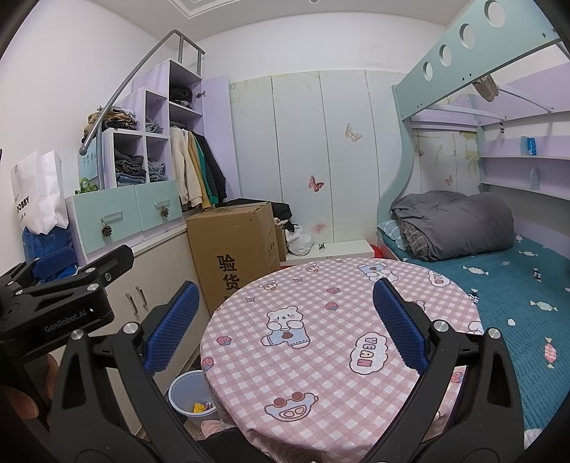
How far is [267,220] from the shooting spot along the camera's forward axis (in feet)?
4.156

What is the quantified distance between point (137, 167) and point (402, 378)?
50.75 inches

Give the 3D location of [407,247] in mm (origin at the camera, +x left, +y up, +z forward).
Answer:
(-794, -185, 1287)

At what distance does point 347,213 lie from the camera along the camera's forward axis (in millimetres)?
1755

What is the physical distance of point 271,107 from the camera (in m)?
1.643

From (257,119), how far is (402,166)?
125.3 centimetres

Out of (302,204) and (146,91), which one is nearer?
(146,91)

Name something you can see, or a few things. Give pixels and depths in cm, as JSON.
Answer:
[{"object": "bin", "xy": [189, 392], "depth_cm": 67.8}, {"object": "pink checked tablecloth", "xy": [314, 360], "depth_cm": 29.2}]

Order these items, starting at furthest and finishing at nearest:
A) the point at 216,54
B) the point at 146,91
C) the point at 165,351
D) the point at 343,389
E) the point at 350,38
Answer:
the point at 216,54, the point at 350,38, the point at 146,91, the point at 343,389, the point at 165,351

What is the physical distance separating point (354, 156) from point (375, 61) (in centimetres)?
93.4

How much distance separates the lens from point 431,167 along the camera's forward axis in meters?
1.552

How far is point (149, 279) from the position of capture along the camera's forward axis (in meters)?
0.846

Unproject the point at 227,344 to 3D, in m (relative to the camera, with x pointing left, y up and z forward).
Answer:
(0.109, -0.229, 0.346)

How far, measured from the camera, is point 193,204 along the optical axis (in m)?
1.323

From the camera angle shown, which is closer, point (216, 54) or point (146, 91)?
point (146, 91)

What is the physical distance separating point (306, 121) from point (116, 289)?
5.500 feet

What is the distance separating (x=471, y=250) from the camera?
972mm

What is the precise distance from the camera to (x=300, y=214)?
1806mm
